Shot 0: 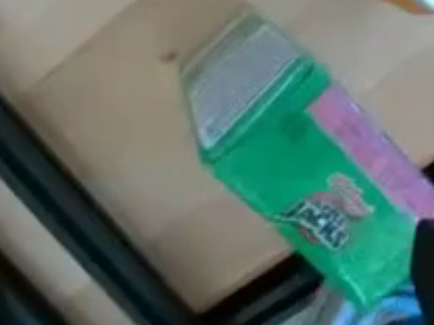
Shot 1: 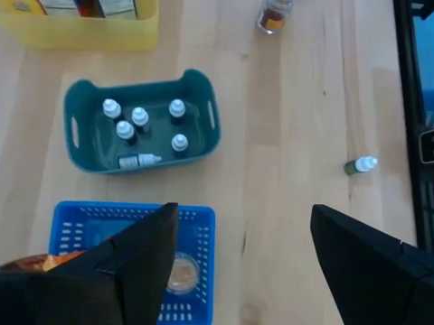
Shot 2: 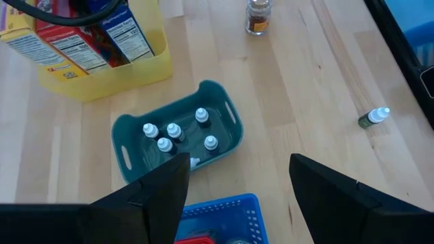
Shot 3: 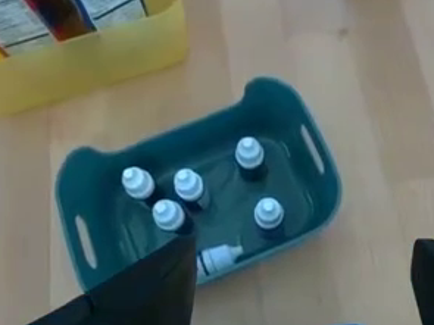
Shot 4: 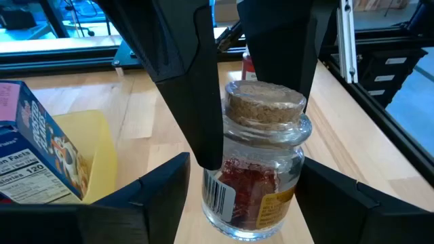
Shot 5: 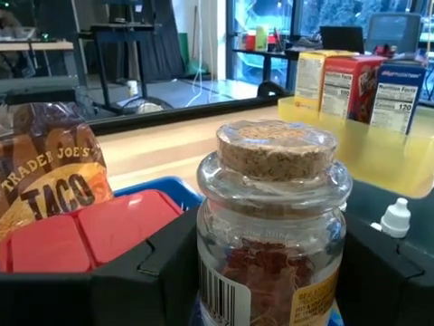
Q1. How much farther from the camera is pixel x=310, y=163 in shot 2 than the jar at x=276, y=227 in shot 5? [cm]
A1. 2.7

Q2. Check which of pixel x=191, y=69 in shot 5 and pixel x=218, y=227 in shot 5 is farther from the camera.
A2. pixel x=191, y=69 in shot 5

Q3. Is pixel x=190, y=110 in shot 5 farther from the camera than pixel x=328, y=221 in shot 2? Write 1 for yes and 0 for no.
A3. 1

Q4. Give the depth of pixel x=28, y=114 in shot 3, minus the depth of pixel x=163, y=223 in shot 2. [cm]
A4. 30.6

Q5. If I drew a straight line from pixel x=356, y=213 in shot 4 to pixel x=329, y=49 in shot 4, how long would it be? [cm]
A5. 46.1

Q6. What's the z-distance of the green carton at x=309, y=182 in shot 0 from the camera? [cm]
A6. 18.7

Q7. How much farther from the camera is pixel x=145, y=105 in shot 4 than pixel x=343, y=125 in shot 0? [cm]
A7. 17.5

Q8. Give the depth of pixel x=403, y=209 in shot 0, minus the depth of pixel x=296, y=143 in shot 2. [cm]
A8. -12.4

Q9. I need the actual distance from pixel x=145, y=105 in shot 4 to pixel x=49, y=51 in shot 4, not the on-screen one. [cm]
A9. 29.4

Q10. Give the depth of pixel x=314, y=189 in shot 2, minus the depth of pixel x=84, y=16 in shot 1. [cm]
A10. -26.2

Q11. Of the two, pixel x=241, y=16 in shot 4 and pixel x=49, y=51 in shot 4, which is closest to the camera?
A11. pixel x=241, y=16 in shot 4

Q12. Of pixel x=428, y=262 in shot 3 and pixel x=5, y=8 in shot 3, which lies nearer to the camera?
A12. pixel x=428, y=262 in shot 3

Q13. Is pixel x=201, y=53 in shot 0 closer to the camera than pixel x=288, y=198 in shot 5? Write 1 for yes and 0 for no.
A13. 0

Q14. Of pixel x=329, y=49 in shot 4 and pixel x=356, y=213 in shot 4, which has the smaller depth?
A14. pixel x=356, y=213 in shot 4

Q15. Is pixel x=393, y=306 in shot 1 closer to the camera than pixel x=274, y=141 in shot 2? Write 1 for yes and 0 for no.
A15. 1

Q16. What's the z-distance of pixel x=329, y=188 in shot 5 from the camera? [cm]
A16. 6.5

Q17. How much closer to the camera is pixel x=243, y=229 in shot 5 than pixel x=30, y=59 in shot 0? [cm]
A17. 22.4

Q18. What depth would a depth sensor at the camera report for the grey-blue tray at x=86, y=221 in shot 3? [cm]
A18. 29.7

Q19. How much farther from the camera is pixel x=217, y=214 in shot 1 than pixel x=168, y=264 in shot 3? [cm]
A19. 26.0

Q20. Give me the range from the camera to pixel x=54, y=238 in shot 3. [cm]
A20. 33.8

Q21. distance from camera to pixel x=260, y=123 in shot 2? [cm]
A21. 33.0

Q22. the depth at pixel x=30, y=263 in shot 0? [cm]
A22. 32.7

